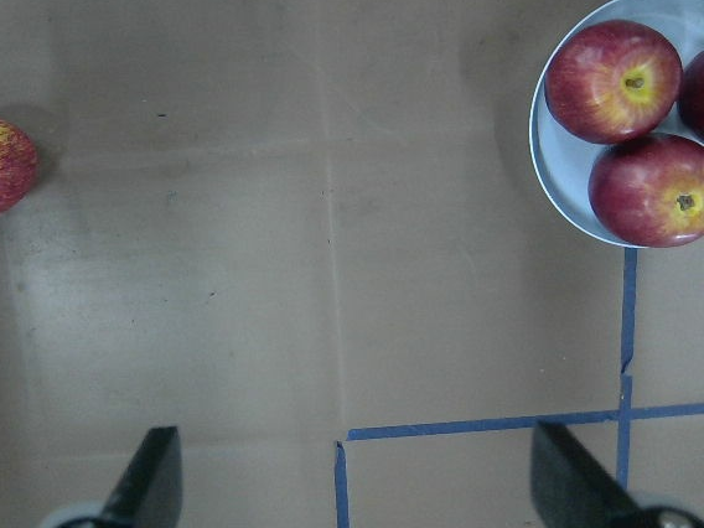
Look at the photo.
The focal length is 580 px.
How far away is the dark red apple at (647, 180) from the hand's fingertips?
About 30.6 cm.

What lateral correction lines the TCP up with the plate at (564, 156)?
Roughly 17.2 cm right for the plate.

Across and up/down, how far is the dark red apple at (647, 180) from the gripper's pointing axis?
Move the gripper 20.3 cm right and 6.9 cm up.

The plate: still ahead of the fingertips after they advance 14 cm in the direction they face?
yes

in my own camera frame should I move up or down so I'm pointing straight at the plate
I'd say up.

